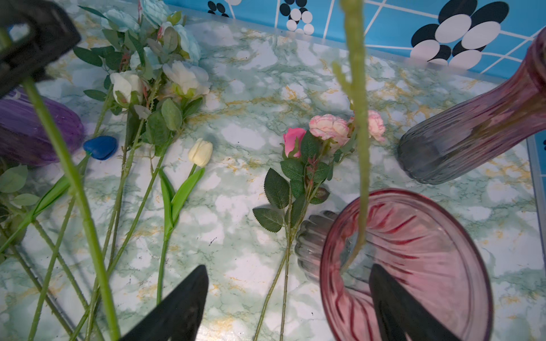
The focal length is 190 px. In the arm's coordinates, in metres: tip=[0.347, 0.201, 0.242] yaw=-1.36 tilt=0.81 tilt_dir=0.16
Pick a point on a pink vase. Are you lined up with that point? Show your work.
Pink vase: at (443, 224)
Spot straight below the gripper: (276, 250)
Gap right in the image ≈ 0.104 m
Gap up in the image ≈ 0.026 m
Image right, in the arm's axes = (cos(yaw), sin(yaw)) = (cos(-1.36), sin(-1.36)) = (0.209, -0.978)
Image up, in the arm's axes = (-sin(yaw), cos(yaw)) = (0.978, 0.209)
Move = gap right · image right + gap up · image up = 0.104 · (0.209, -0.978) + 0.026 · (0.978, 0.209) = (0.047, -0.096) m
Goal = tip + move = (0.347, 0.201) + (0.047, -0.096) = (0.394, 0.105) m
Distance to move = √(0.047² + (-0.096)²) = 0.107 m
Lined up (within 0.02 m)? 0.107 ≥ 0.02, so no
